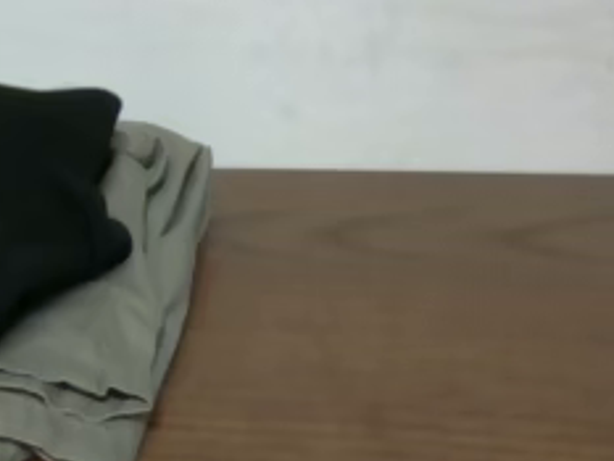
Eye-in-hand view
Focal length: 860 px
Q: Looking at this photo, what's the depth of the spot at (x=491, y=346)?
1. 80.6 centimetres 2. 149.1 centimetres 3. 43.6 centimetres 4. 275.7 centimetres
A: 3
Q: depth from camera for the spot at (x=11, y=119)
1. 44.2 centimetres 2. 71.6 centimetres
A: 1
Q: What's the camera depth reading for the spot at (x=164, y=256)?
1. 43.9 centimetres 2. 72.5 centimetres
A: 1
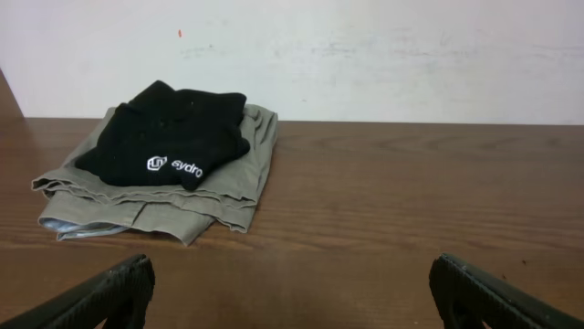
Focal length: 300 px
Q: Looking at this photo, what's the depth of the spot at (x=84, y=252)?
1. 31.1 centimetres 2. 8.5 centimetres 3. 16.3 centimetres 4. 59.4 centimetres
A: 1
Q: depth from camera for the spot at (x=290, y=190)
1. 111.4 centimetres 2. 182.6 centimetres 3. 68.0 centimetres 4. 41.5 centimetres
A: 4
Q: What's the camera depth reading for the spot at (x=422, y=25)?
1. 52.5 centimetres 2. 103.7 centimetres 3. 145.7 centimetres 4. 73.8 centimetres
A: 1
